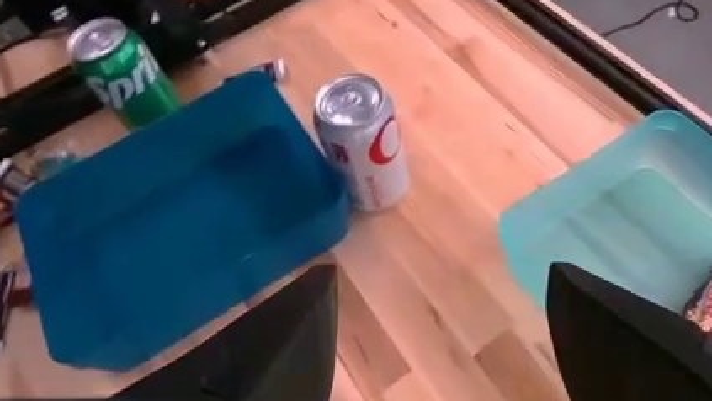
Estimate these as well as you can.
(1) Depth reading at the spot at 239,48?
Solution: Approx. 66.0 cm
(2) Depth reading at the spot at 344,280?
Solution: Approx. 47.7 cm
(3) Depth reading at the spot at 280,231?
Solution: Approx. 51.4 cm
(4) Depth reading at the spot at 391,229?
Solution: Approx. 49.3 cm
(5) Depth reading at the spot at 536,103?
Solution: Approx. 53.3 cm
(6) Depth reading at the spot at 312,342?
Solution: Approx. 8.5 cm
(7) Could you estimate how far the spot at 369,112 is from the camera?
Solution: Approx. 40.9 cm
